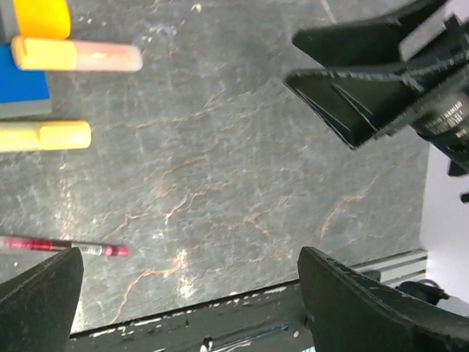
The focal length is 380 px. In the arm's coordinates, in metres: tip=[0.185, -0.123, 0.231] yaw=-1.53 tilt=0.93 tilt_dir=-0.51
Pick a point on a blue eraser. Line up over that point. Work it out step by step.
Blue eraser: pixel (19, 87)
Where the gripper would land: (45, 204)
Offset right in the picture ≈ -0.021 m
Offset up in the picture ≈ 0.095 m
Picture right, in the arm's axes = (cos(yaw), sin(yaw)) = (cos(-1.53), sin(-1.53)) = (0.041, -0.999)
Picture up, in the arm's axes = (-sin(yaw), cos(yaw)) = (0.999, 0.041)
Move = offset right · picture right + offset up · picture up = -0.021 · (0.041, -0.999) + 0.095 · (0.999, 0.041) = (0.094, 0.025) m
Goal = tip + move = (0.185, -0.123) + (0.094, 0.025) = (0.279, -0.098) m
Length of the move = √(0.094² + 0.025²) = 0.097 m
Already lined up (within 0.02 m)? 0.097 ≥ 0.02, so no
